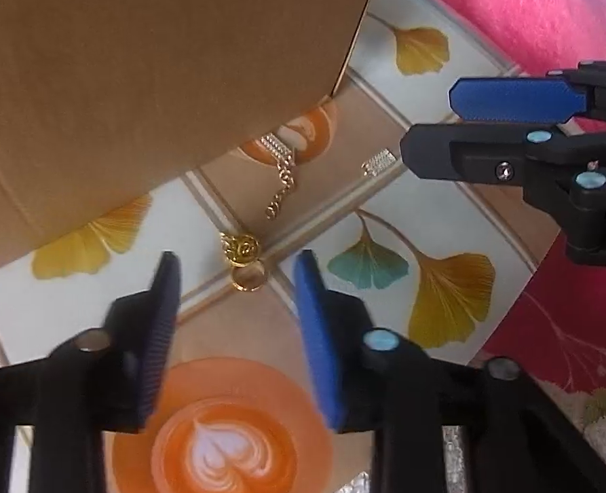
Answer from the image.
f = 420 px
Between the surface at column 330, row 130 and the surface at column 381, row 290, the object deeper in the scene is the surface at column 330, row 130.
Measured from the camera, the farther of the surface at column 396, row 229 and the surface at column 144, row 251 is the surface at column 396, row 229.
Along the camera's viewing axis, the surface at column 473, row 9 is 27 cm out.
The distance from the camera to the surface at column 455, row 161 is 12 cm.
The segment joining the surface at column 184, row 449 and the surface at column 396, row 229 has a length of 11 cm.
